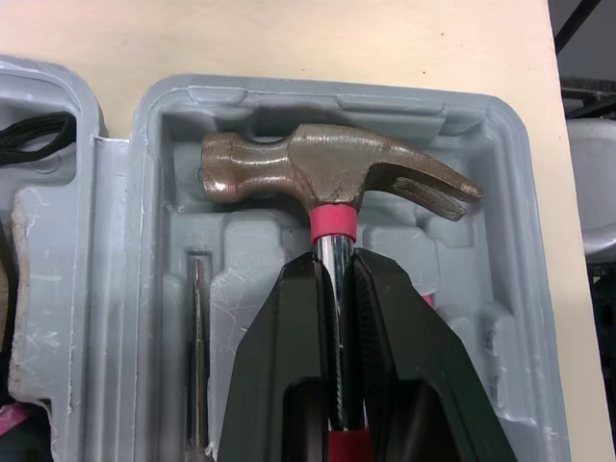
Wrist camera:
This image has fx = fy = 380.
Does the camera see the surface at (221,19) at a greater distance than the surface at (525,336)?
Yes.
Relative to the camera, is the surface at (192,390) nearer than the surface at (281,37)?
Yes.
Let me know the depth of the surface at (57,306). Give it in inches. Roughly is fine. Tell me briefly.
Estimated at 4 inches.
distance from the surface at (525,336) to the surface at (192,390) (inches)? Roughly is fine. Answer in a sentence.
I get 4 inches.
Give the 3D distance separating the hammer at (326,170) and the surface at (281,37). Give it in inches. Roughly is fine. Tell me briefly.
Straight line: 3 inches.
